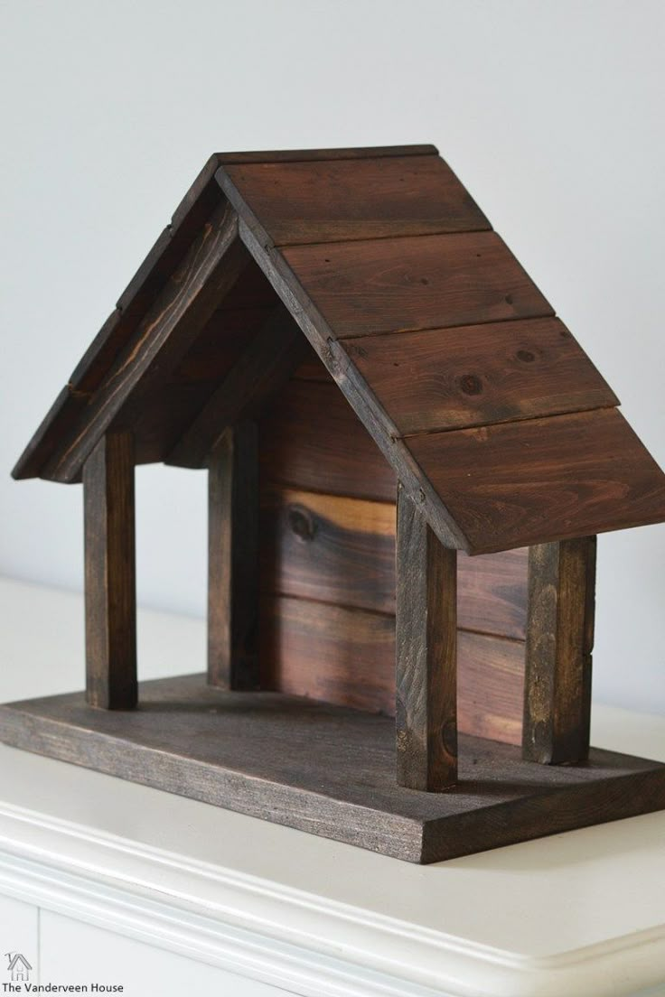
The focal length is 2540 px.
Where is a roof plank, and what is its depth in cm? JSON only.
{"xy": [479, 374], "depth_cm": 115.9}
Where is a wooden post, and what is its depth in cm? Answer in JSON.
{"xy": [426, 655], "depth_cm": 114.9}
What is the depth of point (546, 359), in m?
1.190
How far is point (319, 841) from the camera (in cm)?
114.8
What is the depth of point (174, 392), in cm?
129.5
